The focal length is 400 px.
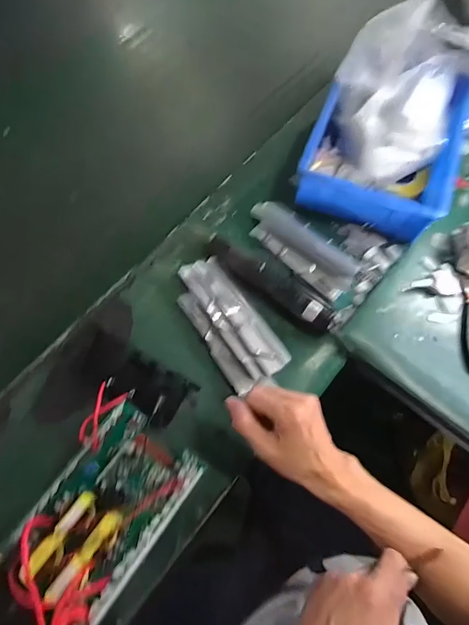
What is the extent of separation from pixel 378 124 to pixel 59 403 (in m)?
0.573

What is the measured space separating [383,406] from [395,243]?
0.632 m

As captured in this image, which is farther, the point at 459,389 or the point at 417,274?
the point at 417,274

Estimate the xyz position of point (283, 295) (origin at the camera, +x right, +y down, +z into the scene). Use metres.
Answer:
(0.064, -0.022, 0.528)

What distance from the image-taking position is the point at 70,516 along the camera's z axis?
38.9 centimetres

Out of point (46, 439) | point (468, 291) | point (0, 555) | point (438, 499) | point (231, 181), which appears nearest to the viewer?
point (0, 555)

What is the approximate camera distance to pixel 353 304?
0.556 m

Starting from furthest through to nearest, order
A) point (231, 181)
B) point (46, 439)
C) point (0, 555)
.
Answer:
point (231, 181)
point (46, 439)
point (0, 555)

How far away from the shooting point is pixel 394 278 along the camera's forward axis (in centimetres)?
58.0

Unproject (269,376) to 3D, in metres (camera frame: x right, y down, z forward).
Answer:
(0.043, 0.079, 0.488)

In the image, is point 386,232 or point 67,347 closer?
point 67,347

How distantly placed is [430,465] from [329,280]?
0.737 m

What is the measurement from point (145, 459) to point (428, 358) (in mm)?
380

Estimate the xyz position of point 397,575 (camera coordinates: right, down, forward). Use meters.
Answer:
(0.144, 0.232, 0.353)

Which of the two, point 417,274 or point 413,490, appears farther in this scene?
point 413,490

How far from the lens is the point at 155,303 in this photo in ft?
1.810

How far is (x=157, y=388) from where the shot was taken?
0.484 m

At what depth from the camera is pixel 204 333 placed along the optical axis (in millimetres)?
519

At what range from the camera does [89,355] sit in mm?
509

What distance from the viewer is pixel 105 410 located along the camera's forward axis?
437 millimetres

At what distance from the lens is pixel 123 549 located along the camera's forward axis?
397 millimetres

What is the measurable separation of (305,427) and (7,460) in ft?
1.119

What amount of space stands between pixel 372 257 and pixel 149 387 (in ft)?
1.195
